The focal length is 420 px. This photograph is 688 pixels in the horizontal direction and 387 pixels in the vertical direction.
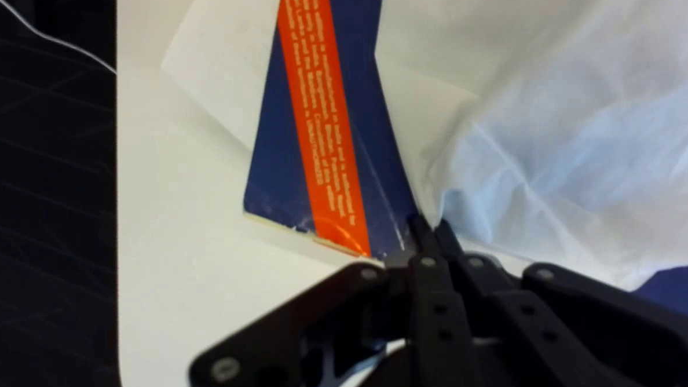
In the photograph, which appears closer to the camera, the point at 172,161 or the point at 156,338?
the point at 172,161

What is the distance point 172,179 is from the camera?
0.261 m

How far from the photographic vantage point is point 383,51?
0.165m

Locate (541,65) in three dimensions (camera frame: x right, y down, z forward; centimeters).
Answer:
(6.9, -4.5, 14.9)

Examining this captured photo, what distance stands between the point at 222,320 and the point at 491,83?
8.45 inches

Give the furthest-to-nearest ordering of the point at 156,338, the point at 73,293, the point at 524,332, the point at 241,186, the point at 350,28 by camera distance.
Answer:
1. the point at 73,293
2. the point at 156,338
3. the point at 241,186
4. the point at 350,28
5. the point at 524,332

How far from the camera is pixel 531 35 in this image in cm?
15.0

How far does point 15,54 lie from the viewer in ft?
5.046

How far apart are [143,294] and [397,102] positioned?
226mm

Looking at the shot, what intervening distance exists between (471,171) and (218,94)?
116 millimetres

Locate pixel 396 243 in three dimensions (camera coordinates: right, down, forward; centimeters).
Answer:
(2.2, 2.0, 17.3)

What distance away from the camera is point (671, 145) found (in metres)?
0.148

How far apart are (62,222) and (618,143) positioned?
1.935 metres

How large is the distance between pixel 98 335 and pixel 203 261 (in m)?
1.846

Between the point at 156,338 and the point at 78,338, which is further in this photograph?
the point at 78,338

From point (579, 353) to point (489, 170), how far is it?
0.084m

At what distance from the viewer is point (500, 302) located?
3.92 inches

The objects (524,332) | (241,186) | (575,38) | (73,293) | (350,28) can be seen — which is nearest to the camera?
(524,332)

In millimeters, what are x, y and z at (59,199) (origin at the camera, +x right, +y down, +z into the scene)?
(-1089, 23, 1642)

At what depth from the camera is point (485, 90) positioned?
0.509 ft

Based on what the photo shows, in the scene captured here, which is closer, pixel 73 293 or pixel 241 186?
pixel 241 186

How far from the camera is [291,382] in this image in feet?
0.282

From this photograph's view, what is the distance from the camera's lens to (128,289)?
294 mm
